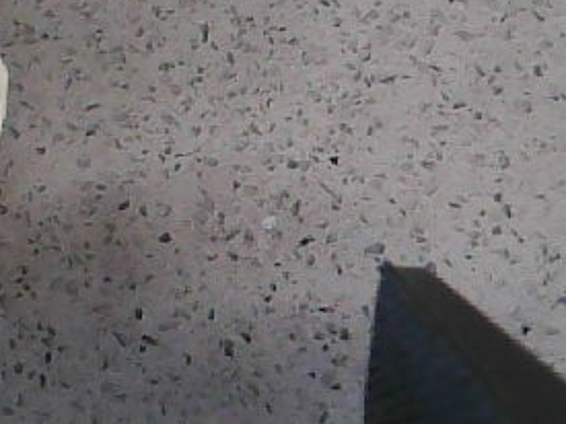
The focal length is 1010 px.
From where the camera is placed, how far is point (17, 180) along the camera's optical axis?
0.210 m

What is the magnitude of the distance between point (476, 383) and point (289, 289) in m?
0.118

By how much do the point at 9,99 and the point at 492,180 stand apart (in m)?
0.106

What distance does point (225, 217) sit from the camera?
21.4cm

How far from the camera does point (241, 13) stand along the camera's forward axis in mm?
233

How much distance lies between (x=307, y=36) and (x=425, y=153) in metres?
0.037

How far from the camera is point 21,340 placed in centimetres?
19.7

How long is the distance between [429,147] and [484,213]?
0.018 metres

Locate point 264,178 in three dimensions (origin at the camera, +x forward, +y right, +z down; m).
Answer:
(0.218, -0.004, -0.007)

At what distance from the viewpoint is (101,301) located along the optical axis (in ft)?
0.666

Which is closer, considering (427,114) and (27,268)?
(27,268)

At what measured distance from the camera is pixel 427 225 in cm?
22.0

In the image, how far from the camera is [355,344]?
0.208m

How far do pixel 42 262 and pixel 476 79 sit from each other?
105mm

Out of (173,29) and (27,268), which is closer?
(27,268)

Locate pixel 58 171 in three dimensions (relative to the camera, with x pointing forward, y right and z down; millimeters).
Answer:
(212, -47, -8)

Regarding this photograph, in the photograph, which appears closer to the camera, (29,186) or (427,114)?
(29,186)

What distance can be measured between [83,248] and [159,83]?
0.138 ft

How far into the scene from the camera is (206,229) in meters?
0.212

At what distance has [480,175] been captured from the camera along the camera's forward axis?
0.227 meters

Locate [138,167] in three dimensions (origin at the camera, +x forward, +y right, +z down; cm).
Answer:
(21.5, -3.0, -0.9)
